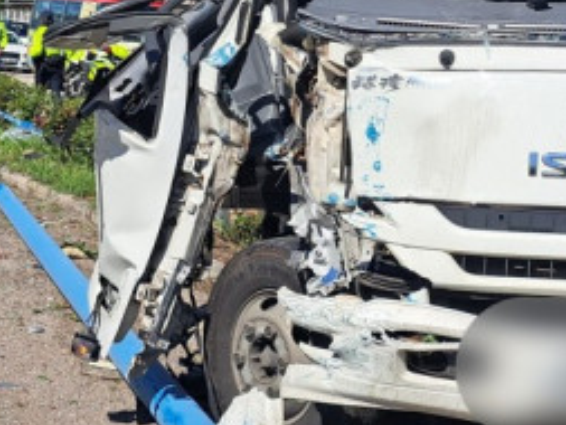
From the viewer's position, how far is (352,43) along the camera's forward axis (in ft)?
14.7

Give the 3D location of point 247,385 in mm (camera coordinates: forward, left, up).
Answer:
(5234, 133, -650)

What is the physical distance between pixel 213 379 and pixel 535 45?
1.96 metres

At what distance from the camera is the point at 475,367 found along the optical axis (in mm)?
4211

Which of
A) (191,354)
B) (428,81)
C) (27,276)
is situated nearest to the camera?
(428,81)

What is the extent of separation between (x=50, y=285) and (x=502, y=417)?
5126 mm

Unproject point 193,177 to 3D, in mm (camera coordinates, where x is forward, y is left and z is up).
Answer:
(5410, 348, 136)

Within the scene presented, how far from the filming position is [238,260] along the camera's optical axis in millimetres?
5335

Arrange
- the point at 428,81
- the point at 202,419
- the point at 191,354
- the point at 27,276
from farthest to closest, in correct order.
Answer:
the point at 27,276
the point at 191,354
the point at 202,419
the point at 428,81

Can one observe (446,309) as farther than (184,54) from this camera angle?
No

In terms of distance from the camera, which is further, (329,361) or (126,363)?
(126,363)

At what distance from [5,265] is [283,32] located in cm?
499

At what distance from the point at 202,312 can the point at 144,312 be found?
25cm

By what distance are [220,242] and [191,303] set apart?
10.3 ft

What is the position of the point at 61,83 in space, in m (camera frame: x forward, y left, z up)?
(20.81, 3.31, 1.93)

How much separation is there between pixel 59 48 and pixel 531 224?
3664mm

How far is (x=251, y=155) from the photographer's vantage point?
18.1 feet

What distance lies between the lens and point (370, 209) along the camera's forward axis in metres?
4.33

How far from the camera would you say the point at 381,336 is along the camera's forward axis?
4.30 meters

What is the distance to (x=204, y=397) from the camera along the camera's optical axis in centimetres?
611

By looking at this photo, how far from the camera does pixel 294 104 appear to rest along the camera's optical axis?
16.4ft

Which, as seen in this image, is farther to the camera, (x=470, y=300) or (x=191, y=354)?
(x=191, y=354)

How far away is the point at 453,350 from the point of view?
422 centimetres
